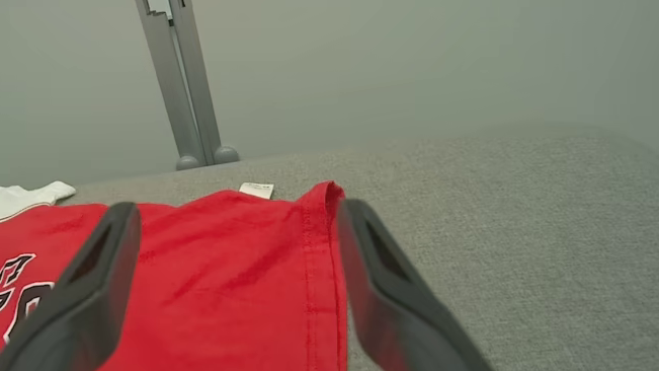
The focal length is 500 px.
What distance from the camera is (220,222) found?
344 mm

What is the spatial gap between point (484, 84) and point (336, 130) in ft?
0.657

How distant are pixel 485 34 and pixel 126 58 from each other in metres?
0.466

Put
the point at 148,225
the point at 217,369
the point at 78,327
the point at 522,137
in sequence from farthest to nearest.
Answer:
1. the point at 522,137
2. the point at 148,225
3. the point at 217,369
4. the point at 78,327

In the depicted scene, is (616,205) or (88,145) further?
(88,145)

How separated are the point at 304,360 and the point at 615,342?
0.148 meters

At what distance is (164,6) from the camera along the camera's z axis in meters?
0.611

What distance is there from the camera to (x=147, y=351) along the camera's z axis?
249mm

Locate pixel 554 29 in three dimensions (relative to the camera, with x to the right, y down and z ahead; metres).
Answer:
(0.273, -0.193, 0.675)

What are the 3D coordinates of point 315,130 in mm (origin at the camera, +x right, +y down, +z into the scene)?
(-20, -80, 731)

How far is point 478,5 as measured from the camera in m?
0.652

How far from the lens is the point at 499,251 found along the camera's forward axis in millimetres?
326

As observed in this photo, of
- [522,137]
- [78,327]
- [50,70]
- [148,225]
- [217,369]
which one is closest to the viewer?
[78,327]

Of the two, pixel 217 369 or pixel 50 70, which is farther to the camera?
pixel 50 70

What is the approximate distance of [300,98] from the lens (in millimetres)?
703

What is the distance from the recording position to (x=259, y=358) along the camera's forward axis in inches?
9.84

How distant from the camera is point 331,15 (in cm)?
64.7

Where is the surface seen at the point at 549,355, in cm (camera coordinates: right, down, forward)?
(10.2, 8.0, 26.1)

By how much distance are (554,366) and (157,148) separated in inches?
23.19

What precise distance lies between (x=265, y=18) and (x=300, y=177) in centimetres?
31.2

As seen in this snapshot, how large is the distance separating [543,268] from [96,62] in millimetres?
573

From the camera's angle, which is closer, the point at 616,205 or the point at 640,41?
the point at 616,205

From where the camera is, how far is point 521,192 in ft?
1.256
